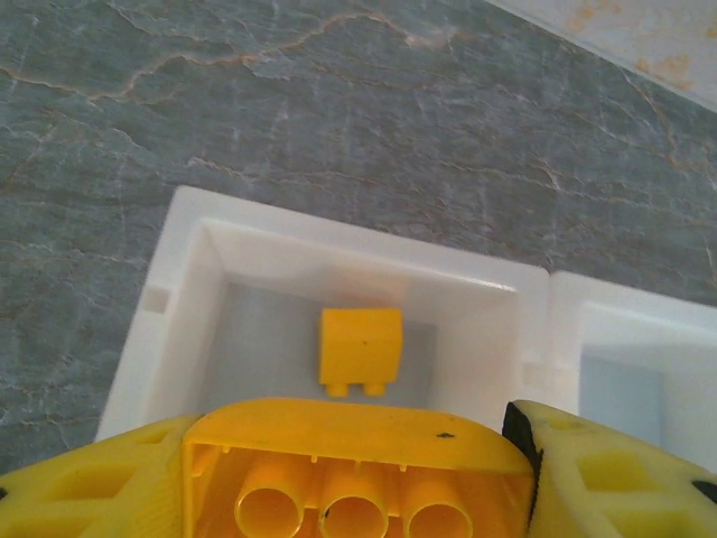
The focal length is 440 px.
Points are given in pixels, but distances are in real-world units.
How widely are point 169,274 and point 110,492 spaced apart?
6.7 cm

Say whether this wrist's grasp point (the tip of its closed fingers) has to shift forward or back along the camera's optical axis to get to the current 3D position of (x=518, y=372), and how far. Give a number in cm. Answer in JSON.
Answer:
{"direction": "forward", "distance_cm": 3.9}

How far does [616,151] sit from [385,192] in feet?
0.48

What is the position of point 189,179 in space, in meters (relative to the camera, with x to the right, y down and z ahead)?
(-0.079, -0.044, 0.213)

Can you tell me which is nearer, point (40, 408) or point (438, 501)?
point (438, 501)

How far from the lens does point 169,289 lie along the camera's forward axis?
4.83 inches

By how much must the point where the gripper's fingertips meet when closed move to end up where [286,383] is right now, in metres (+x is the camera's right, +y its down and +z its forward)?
(-0.031, 0.015, 0.100)

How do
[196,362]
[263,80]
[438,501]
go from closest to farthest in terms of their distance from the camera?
[438,501], [196,362], [263,80]

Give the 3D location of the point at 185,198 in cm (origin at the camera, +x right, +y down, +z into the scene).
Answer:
(-4.9, -2.1, 12.9)

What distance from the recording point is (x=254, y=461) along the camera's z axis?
71 millimetres

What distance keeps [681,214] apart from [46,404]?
1.115 ft

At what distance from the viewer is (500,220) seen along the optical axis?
235 mm

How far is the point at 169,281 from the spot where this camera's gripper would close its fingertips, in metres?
0.07

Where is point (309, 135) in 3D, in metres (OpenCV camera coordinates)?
(-0.023, -0.070, 0.230)

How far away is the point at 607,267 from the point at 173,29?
26.7cm

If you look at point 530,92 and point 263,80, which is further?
point 530,92

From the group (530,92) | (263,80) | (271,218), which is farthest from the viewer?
(530,92)

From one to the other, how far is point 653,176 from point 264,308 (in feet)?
0.79

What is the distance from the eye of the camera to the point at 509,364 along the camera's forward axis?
0.14 m

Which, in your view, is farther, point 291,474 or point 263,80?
point 263,80

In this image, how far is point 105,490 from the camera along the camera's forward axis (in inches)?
2.82

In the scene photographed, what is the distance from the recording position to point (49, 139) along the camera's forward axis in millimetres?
206

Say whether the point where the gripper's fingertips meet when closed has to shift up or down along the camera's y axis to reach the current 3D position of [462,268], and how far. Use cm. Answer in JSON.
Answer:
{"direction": "up", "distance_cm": 3.5}

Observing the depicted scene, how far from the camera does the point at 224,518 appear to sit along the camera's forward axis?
0.262 ft

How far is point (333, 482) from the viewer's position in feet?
0.22

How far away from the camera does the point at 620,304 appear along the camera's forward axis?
5.63 inches

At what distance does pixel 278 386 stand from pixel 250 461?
12.1 centimetres
